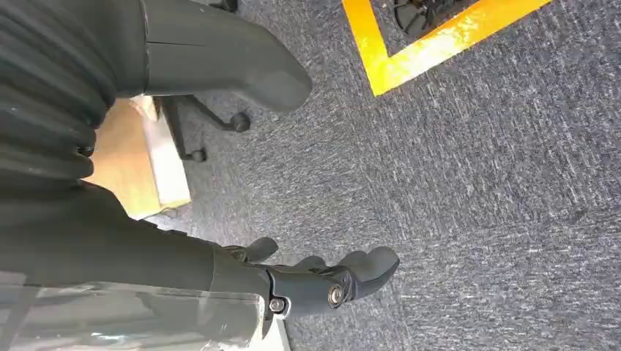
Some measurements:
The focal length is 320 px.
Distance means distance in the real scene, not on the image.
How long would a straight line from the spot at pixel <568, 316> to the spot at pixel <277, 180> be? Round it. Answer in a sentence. It's about 79cm.
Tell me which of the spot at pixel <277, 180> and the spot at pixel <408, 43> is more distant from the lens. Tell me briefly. the spot at pixel <277, 180>
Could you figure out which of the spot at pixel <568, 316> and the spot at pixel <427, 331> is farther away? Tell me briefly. The spot at pixel <427, 331>, I'd say.
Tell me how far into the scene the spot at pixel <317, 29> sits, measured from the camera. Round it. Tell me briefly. Around 84cm.
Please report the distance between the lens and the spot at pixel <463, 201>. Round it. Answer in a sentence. The spot at pixel <463, 201> sits about 63cm away.
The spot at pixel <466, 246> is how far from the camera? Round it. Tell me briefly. Roughly 64cm.
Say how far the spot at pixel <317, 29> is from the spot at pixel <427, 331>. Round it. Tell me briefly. Somewhere around 80cm.
